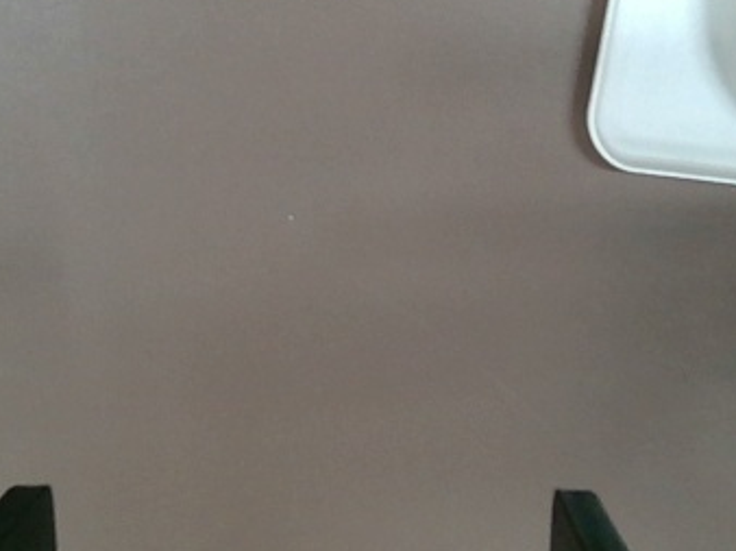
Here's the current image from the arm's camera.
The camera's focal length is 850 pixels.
<question>Tell me the distance from the camera to the point at (386, 79). I need it in millimeters. Digits only.</question>
<answer>481</answer>
<question>Tell me the distance between the point at (173, 456) and the point at (386, 138). I need it in millimeters. Digits only.</question>
<answer>239</answer>
<question>Calculate the distance from the point at (608, 57) to the point at (373, 462). I need it in millimeters. Digits only.</question>
<answer>290</answer>
<question>How far into the scene is the point at (671, 123), counting from the camera (millimeters)? Digits only.</question>
<answer>504</answer>
<question>distance the point at (194, 181) and the point at (386, 79)
I need it in millimeters. Digits only.</question>
<answer>126</answer>
